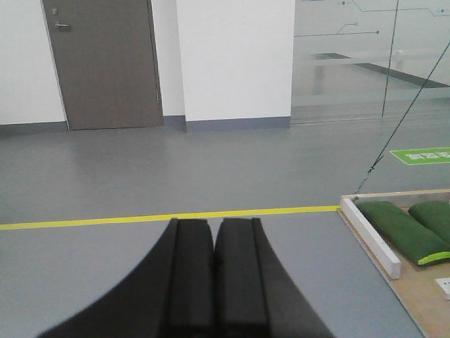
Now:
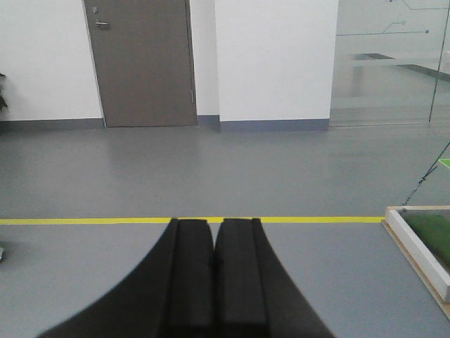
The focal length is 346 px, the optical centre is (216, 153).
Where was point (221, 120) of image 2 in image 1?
[187, 120]
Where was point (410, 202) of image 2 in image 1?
[361, 190]
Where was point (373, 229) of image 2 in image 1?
[330, 217]
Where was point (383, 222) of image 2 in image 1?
[338, 210]
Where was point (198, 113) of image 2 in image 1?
[164, 114]
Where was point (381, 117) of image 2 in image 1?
[338, 113]
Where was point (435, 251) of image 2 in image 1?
[384, 233]
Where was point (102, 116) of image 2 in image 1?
[65, 119]
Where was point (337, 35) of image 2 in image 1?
[295, 36]
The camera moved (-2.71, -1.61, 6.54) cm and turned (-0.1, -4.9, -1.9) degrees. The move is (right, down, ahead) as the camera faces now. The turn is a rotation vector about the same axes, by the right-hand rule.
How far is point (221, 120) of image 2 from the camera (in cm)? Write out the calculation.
In image 1: (187, 120)
Lens distortion: small
Corrected for the turn = (187, 120) rotated by (0.1, 4.9, 1.9) degrees = (218, 119)
Parallax in x = 218 - 221 = -3 px, too small to triangulate
Estimated depth ≈ 309.7 cm
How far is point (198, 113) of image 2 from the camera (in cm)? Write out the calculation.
In image 1: (164, 114)
Lens distortion: small
Corrected for the turn = (164, 114) rotated by (0.1, 4.9, 1.9) degrees = (195, 113)
Parallax in x = 195 - 198 = -3 px, too small to triangulate
Estimated depth ≈ 332.6 cm
